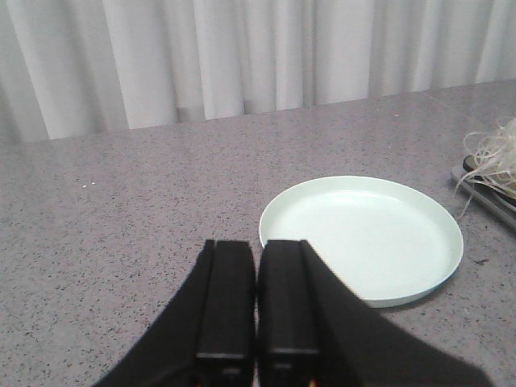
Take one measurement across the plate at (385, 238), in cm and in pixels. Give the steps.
Actual span ≈ 18.0 cm
Edge pixels: (288, 189), (447, 278)
Apparent span = √((447 − 288)² + (278 − 189)²) = 182 px
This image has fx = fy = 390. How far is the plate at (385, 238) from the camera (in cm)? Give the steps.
Depth = focal length × actual span ÷ apparent span = 390 × 18.0 ÷ 182 = 38.6 cm
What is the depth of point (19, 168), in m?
0.58
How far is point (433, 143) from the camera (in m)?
0.56
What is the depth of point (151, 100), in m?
0.67
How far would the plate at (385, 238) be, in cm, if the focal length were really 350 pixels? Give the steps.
Depth = focal length × actual span ÷ apparent span = 350 × 18.0 ÷ 182 = 34.6 cm
